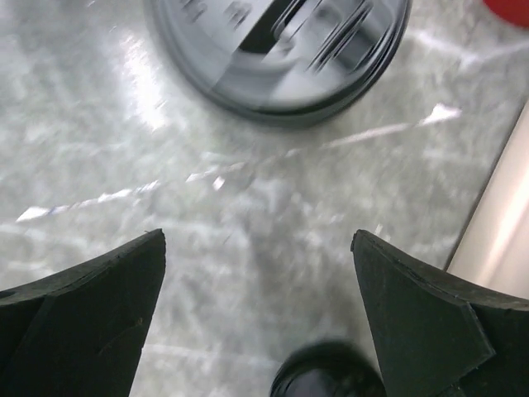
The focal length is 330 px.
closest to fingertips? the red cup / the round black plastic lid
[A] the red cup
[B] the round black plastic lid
B
